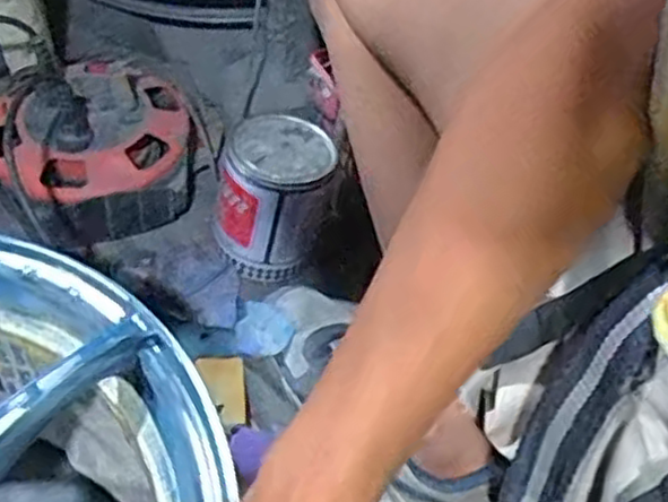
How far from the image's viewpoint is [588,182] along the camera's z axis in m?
0.34

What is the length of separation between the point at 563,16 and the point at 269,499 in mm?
237

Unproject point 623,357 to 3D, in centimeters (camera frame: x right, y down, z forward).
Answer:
(13.3, 4.9, 38.2)

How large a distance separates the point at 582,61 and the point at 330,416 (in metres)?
0.18

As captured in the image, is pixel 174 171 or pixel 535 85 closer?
pixel 535 85

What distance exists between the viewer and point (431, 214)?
0.36 m

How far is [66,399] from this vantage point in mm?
446

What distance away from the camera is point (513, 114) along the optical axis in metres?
0.34

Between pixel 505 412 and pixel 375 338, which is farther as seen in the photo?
pixel 505 412

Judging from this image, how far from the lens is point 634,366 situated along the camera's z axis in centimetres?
37.8

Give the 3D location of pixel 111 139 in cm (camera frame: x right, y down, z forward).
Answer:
(-21.6, -10.8, 74.5)

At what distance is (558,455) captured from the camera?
0.43 meters

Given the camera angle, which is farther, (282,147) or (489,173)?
(282,147)

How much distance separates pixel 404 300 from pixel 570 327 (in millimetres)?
126

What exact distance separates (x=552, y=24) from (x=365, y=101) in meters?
0.20

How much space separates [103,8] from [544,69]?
84.9 cm

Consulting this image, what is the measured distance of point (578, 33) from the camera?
1.074ft

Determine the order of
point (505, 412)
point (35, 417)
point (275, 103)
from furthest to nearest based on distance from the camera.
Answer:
point (275, 103) → point (505, 412) → point (35, 417)

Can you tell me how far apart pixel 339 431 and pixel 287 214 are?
395 mm

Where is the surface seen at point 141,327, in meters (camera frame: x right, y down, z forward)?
(-0.119, 0.047, 0.482)

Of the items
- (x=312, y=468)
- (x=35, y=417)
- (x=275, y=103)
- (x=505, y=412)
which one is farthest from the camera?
(x=275, y=103)

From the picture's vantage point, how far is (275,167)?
0.70 m

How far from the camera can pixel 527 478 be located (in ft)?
1.51
